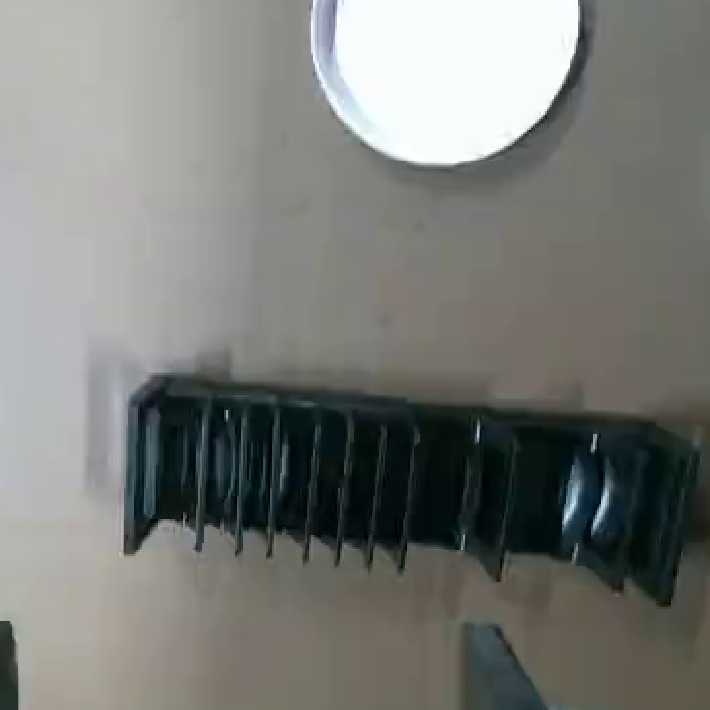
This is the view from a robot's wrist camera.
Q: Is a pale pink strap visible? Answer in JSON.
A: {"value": false}
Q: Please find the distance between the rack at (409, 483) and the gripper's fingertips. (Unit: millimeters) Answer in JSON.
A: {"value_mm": 415}
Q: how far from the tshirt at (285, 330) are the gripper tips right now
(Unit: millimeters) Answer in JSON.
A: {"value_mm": null}
